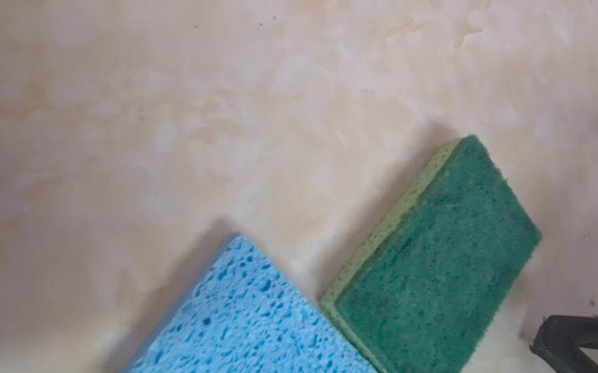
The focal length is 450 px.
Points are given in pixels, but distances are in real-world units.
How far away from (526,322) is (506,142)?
10.1 cm

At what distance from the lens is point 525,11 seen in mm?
303

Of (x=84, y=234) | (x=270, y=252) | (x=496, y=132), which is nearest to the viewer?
(x=84, y=234)

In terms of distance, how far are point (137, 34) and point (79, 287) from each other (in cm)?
9.9

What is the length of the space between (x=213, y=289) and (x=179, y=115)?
0.071 meters

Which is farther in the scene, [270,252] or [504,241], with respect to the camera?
[504,241]

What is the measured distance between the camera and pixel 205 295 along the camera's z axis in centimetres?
16.9

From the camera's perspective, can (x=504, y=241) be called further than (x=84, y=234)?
Yes

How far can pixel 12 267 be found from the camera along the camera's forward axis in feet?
0.512

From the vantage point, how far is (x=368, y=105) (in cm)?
23.5

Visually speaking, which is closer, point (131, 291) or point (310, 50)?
point (131, 291)

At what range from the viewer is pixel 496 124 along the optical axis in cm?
27.5

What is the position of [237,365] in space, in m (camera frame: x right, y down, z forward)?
(-0.024, 0.065, 0.171)

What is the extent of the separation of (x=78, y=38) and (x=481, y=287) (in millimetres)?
211

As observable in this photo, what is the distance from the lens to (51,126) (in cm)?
16.9

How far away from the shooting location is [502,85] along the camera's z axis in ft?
0.925

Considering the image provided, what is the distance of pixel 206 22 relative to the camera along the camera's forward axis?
203 millimetres

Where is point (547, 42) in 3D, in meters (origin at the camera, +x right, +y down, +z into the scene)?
(0.170, -0.092, 0.309)

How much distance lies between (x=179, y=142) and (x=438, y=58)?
159 mm

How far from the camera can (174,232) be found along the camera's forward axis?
18.2 cm

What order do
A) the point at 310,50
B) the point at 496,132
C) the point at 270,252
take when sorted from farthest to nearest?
the point at 496,132 → the point at 310,50 → the point at 270,252

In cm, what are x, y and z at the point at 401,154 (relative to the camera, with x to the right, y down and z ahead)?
(5.5, -1.6, 23.9)

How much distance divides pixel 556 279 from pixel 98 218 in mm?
263
